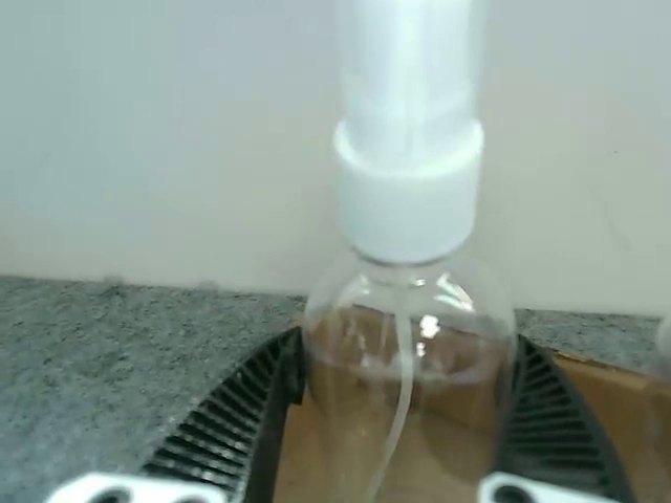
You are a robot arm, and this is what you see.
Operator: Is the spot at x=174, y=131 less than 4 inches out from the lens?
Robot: No
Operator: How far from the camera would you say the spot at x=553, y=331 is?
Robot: 8.4 inches
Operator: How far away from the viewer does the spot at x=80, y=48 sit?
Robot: 8.2 inches
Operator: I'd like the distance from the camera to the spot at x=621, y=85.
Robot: 6.9 inches
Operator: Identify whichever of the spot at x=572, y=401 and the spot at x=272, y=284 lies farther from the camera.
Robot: The spot at x=272, y=284
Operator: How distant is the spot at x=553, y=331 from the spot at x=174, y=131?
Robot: 7.7 inches
